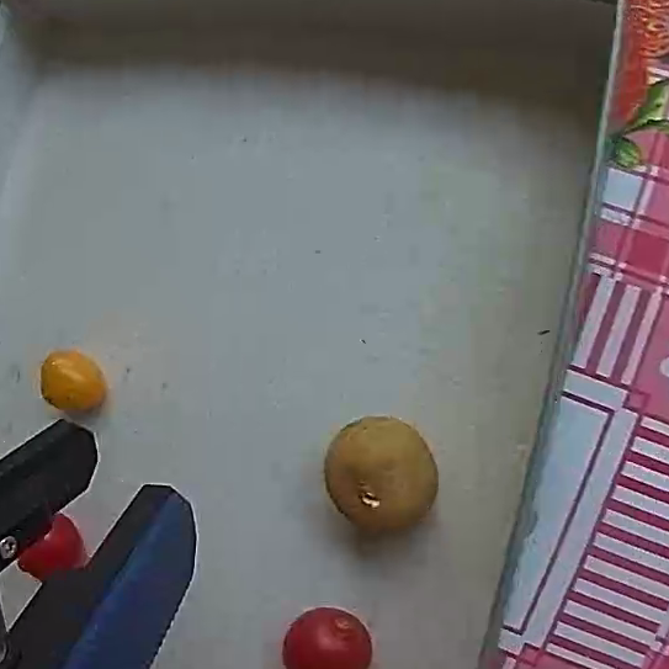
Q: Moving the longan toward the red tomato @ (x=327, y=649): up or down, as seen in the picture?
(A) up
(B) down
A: B
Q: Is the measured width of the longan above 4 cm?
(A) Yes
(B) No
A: B
